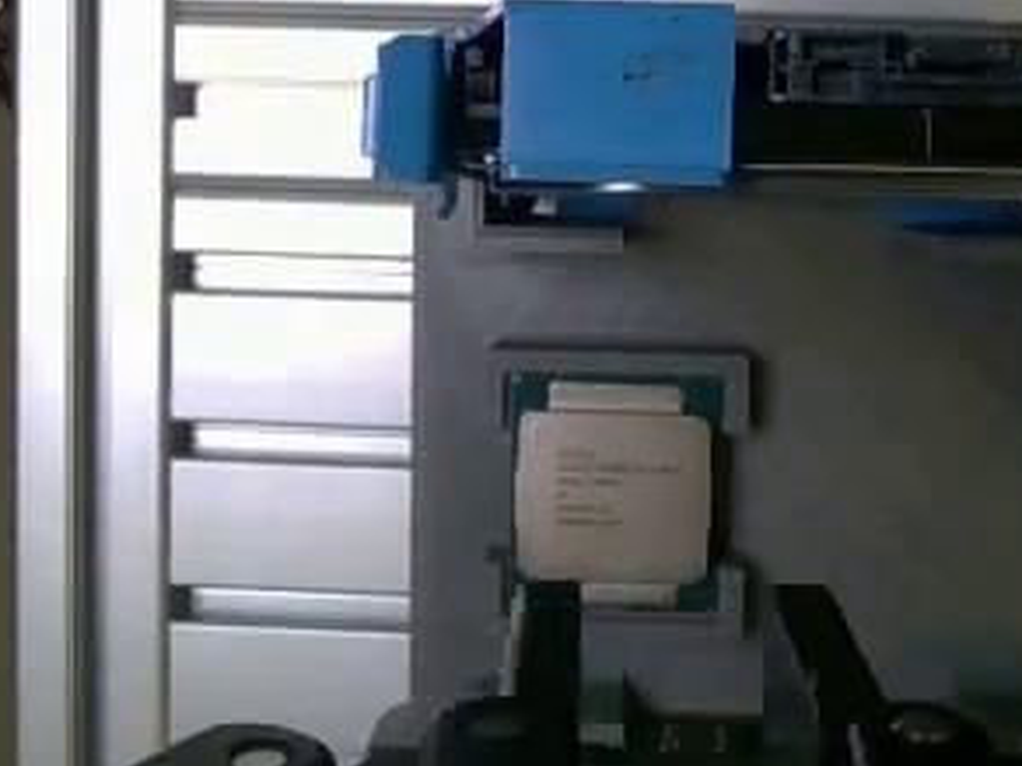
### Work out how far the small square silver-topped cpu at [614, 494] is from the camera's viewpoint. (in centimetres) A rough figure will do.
29 centimetres or so.

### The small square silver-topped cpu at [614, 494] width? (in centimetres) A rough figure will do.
Around 4 centimetres across.

